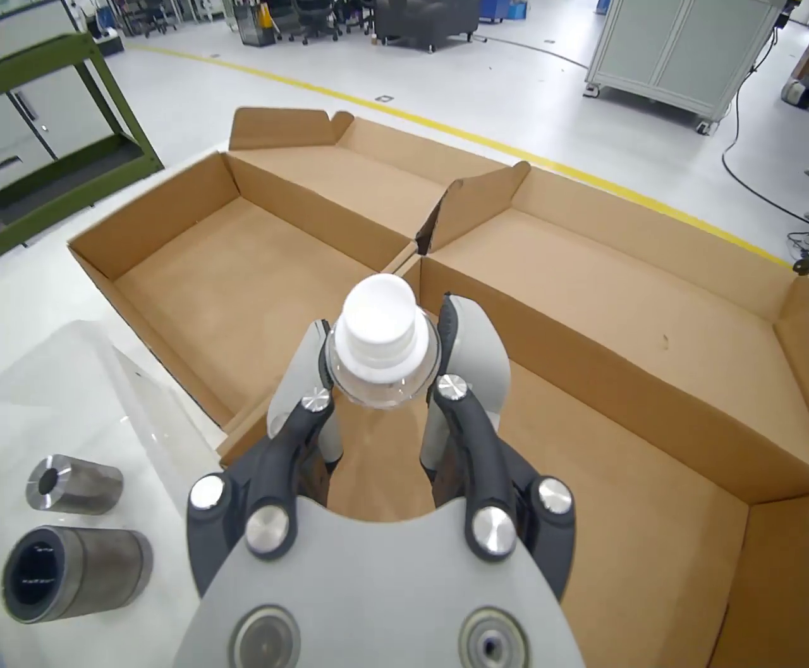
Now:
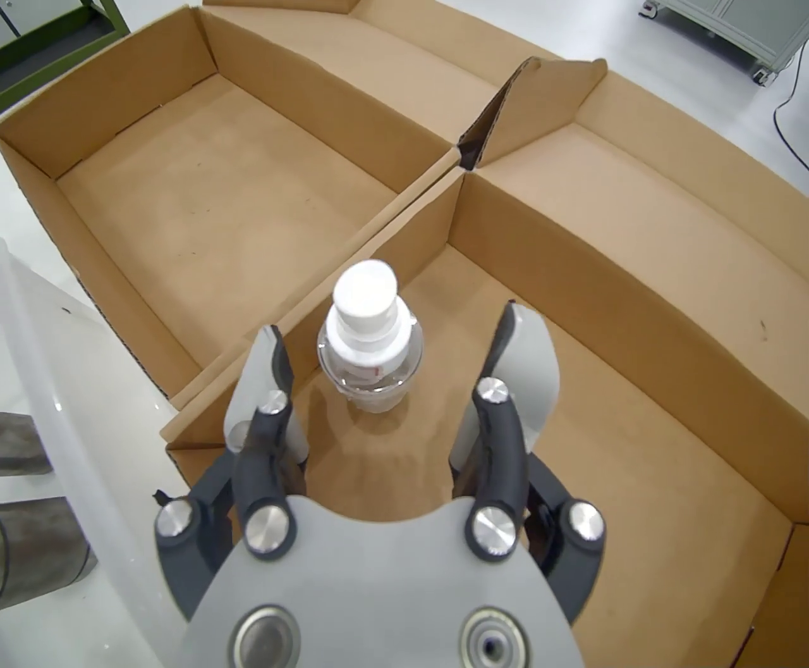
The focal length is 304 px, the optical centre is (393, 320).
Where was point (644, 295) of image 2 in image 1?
[558, 327]
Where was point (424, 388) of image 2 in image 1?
[410, 418]
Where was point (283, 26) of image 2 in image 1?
[290, 163]
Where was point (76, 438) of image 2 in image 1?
[163, 452]
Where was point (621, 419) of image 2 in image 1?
[572, 428]
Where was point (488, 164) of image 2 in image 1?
[438, 249]
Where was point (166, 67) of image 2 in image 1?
[202, 195]
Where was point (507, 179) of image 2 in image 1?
[452, 259]
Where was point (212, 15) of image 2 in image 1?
[235, 157]
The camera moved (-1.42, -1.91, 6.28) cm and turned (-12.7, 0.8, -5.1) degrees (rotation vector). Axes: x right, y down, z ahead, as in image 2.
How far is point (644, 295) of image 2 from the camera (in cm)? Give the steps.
Match in image 1: (558, 327)
Lens distortion: too large to triangulate
Estimated depth ~ 15.2 cm
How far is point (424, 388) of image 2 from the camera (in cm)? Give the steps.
Match in image 1: (410, 418)
Lens distortion: small
Without the rotation = (410, 418) rotated by (12.7, -0.8, 5.1) degrees = (400, 348)
Parallax in y = 348 - 388 = -40 px
Pixels from centre = 348 - 320 = 28 px
Depth = (focal length * move down - pixels from centre * move ahead) / parallax = (304 * (-1.91) - 28 * 6.28) / (-40) = (-580.64 - 175.84) / (-40) = -756.48 / (-40) = 18.9 cm
